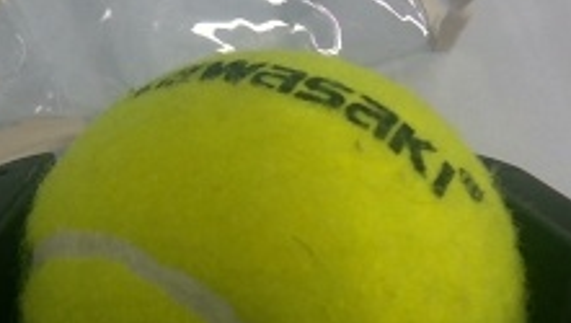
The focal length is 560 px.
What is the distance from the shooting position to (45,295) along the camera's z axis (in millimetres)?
67

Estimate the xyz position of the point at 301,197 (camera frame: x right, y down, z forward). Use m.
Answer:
(0.002, 0.004, 0.063)

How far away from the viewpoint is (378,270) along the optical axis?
6.3cm

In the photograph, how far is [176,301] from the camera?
0.199 ft

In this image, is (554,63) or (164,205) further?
(554,63)

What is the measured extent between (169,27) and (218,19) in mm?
25

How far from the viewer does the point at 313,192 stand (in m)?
0.06

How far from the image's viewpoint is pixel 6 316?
0.07 metres

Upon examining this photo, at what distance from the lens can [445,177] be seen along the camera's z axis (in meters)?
0.07

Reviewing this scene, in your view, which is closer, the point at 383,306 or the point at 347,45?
the point at 383,306

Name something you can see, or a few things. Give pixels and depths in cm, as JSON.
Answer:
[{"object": "tennis ball", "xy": [269, 285], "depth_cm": 6.0}]

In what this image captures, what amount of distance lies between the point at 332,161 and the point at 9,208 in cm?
4.9

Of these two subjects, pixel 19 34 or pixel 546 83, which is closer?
pixel 19 34

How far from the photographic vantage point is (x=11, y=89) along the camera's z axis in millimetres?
260

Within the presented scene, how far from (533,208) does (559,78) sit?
0.25m

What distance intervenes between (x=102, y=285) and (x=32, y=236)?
0.053ft

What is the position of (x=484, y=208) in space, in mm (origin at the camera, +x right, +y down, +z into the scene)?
(25, 6, 75)

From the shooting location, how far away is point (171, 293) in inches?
2.40
